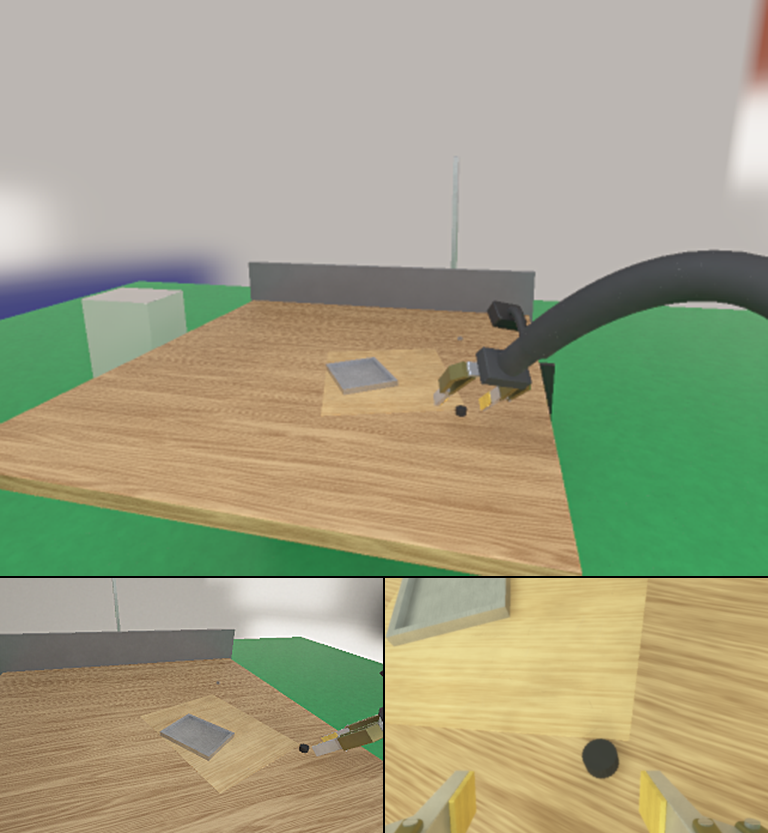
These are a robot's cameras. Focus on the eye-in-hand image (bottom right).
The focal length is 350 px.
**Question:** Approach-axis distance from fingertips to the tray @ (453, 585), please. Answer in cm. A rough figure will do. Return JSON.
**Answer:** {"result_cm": 21}

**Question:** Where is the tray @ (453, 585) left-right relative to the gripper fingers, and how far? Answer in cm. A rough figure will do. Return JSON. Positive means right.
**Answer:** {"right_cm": -11}

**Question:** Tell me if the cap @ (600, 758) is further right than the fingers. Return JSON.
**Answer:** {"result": true}

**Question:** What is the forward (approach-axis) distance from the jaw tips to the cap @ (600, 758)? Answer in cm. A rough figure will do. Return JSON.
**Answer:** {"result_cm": 3}

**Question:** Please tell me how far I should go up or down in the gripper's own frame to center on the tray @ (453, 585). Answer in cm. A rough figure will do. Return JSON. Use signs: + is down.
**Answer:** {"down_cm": -13}

